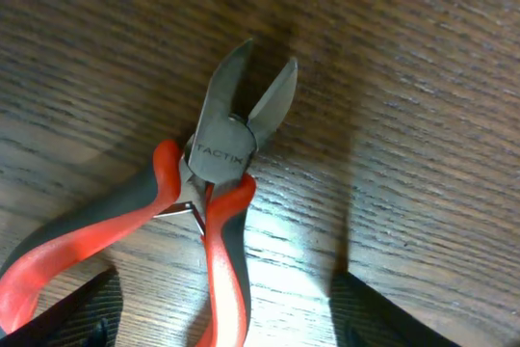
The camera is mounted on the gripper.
Prompt: how far left-right is the pliers @ (x=202, y=170) relative to the hand
Give it in inches. Digits only. Count right as positive.
Response: -0.2

